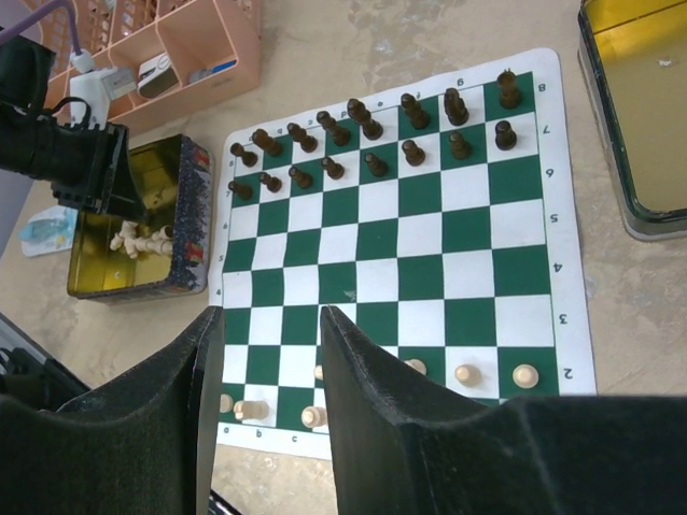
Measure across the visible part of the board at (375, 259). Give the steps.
Real size: about 33.0 cm
Edges: (210, 278), (577, 238)
Size in the image = sqrt((577 - 210)^2 + (278 - 238)^2) = 369 px
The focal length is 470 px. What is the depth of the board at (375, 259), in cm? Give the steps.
Distance from the camera = focal length * real size / size in the image = 470 * 33.0 / 369 = 42.0 cm
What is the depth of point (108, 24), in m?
0.675
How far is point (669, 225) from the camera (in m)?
0.279
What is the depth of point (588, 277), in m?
0.320
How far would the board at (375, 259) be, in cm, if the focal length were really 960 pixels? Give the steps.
Distance from the camera = focal length * real size / size in the image = 960 * 33.0 / 369 = 85.9 cm
